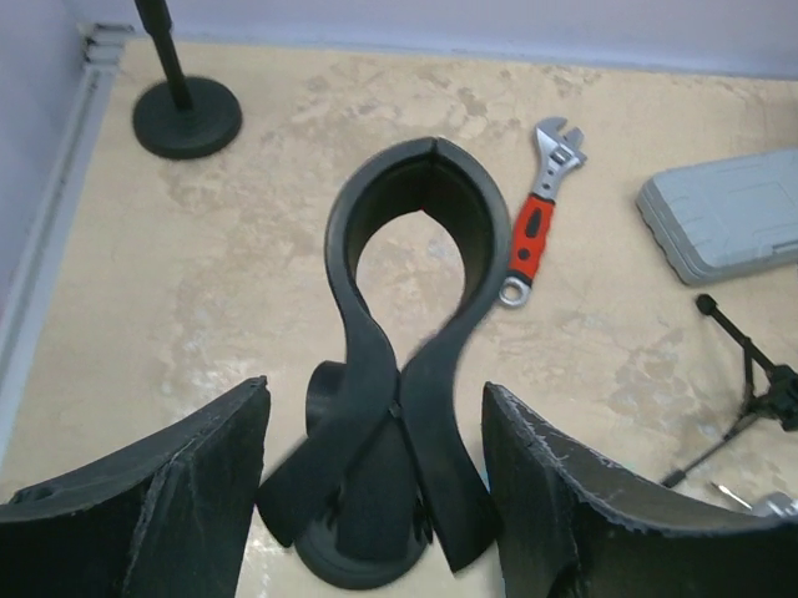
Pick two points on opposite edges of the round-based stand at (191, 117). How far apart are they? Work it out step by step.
True size ≈ 10.6 cm
Edges: (134, 127), (241, 110)
Size in pixels = √((241 − 134)² + (127 − 110)²) = 108 px
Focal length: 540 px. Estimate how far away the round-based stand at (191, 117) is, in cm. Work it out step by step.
Distance from the camera = focal length × true size ÷ size in pixels = 540 × 10.6 ÷ 108 = 53.0 cm
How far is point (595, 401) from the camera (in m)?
0.466
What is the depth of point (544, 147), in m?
0.582
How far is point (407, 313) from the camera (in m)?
0.487
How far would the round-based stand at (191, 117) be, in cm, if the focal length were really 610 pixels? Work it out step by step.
Distance from the camera = focal length × true size ÷ size in pixels = 610 × 10.6 ÷ 108 = 59.9 cm
